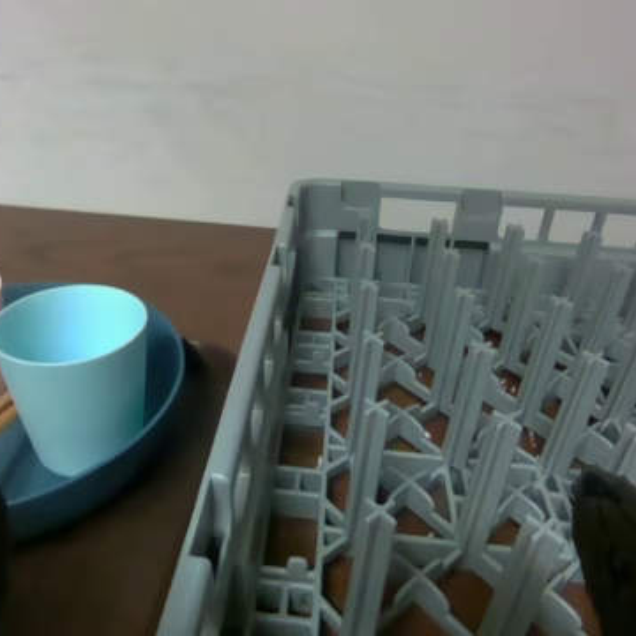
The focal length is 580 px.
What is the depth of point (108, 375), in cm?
26.4
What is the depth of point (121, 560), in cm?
27.0
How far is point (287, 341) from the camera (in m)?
0.351
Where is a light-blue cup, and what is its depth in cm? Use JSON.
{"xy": [69, 333], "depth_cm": 31.4}
